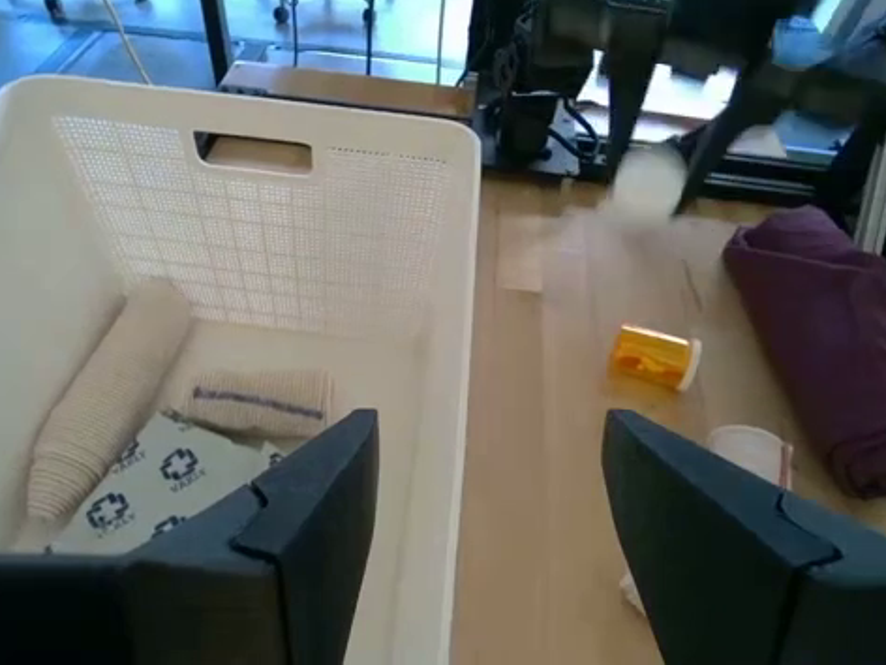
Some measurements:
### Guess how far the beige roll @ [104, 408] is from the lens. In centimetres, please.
about 43.7 cm

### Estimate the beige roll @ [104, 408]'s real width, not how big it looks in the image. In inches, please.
about 2.5 in

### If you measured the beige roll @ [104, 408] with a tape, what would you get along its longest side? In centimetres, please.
about 20.1 cm

